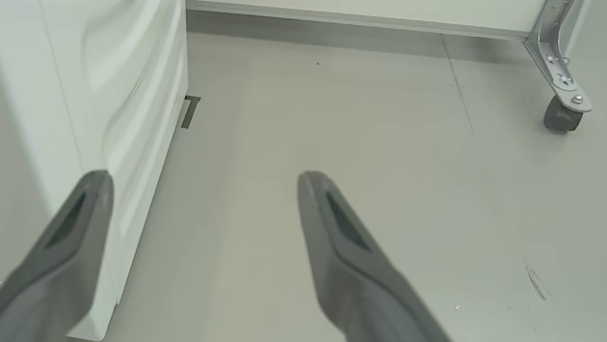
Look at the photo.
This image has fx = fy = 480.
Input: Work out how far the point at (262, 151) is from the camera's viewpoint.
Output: 28.0 inches
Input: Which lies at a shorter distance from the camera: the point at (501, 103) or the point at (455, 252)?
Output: The point at (455, 252)
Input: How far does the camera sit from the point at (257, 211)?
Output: 24.6 inches
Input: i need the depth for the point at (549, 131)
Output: 32.6 inches
